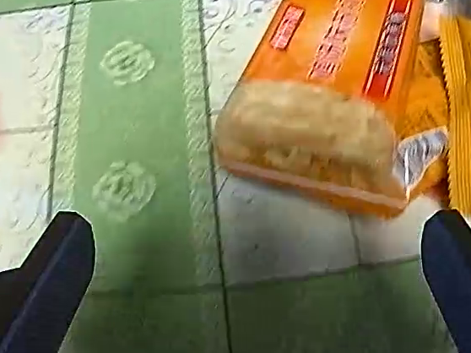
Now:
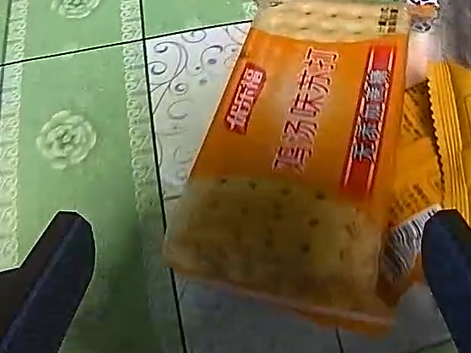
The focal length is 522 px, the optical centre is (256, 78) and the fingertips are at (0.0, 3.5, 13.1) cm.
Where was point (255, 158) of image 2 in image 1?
[293, 70]
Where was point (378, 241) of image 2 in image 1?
[393, 138]
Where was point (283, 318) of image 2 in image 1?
[307, 211]
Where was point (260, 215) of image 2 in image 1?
[295, 115]
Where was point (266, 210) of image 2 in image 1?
[300, 111]
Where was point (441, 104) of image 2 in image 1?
[450, 49]
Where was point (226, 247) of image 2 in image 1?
[265, 139]
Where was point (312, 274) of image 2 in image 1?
[336, 160]
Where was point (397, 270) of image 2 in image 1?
[408, 176]
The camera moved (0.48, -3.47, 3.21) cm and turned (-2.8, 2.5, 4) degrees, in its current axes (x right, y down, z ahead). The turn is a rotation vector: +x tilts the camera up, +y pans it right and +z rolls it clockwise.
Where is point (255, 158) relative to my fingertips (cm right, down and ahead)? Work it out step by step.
Match in image 1: (293, 70)
Lens distortion: small
With the camera's turn undone = (293, 70) rotated by (2.8, -2.5, -4) degrees = (269, 43)
Parallax in y = 43 - 158 = -115 px
Pixels from centre = 43 - 78 = -35 px
Depth = (focal length * move down - pixels from centre * move ahead) / parallax = (522 * (-3.47) - (-35) * 3.21) / (-115) = (-1811.34 - (-112.35)) / (-115) = -1698.99 / (-115) = 14.8 cm
Right of the camera = (x - centre x) * depth / focal length = (255 - 256) * 14.8 / 522 = 0.0 cm
Down from the camera = (y - centre y) * depth / focal length = (158 - 78) * 14.8 / 522 = 2.3 cm
Offset = (right, down, depth) - fingertips = (0.0, 2.3, 14.8) - (0.0, 3.5, 13.1) = (0.0, -1.2, 1.7) cm
Between the fingers? no
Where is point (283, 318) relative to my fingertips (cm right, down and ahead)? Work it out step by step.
Match in image 1: (307, 211)
Lens distortion: too large to triangulate
Depth by eye: about 14.7 cm
Right of the camera: about 0.8 cm
Down from the camera: about 7.3 cm
Offset = (right, down, depth) - fingertips = (0.8, 7.3, 14.7) - (0.0, 3.5, 13.1) = (0.8, 3.8, 1.6) cm
Between the fingers? no
